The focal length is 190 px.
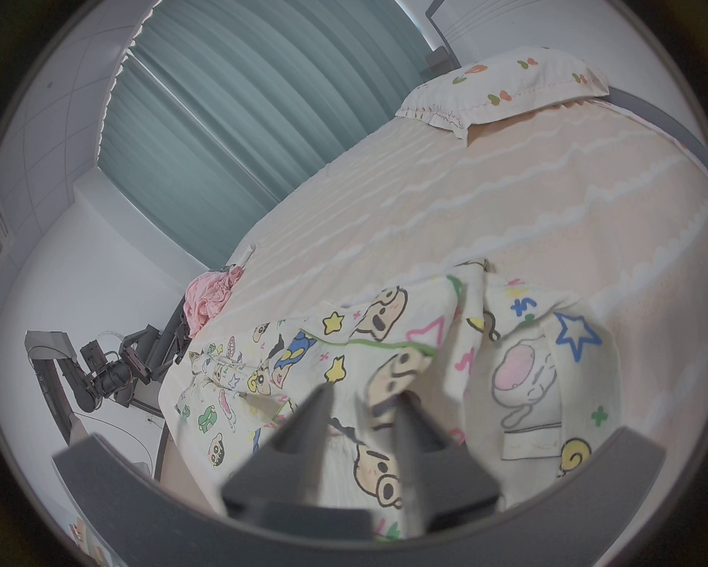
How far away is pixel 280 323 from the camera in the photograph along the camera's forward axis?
0.760 feet

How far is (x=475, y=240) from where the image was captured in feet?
0.464

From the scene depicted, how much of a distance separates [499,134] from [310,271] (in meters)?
0.371

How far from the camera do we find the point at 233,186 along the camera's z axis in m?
1.452

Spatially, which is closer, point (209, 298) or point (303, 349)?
point (303, 349)

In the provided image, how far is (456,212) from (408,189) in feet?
0.364

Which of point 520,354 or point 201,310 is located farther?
point 201,310

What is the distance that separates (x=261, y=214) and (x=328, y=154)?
0.861 meters

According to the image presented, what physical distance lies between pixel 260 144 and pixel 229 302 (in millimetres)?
1370

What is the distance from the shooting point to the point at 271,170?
1.364m

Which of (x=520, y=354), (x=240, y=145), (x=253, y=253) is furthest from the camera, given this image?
(x=240, y=145)

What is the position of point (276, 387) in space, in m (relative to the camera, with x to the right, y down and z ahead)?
(-0.067, 0.089, 0.147)

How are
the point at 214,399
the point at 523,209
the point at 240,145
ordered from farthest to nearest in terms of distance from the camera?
the point at 240,145, the point at 214,399, the point at 523,209

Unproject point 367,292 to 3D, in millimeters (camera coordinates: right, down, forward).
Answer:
(14, 8, 187)

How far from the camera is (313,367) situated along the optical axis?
136mm

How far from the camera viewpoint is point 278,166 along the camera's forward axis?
134.6 centimetres

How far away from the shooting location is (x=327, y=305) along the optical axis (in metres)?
0.211

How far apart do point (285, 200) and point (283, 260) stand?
95.8 centimetres

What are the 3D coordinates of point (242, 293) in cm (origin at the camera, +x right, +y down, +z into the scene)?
(-30.3, 2.4, 47.9)

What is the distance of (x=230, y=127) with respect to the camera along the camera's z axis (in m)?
1.065

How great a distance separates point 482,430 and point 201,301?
820 mm

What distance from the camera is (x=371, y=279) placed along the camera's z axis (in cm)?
19.5

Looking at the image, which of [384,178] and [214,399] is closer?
[214,399]
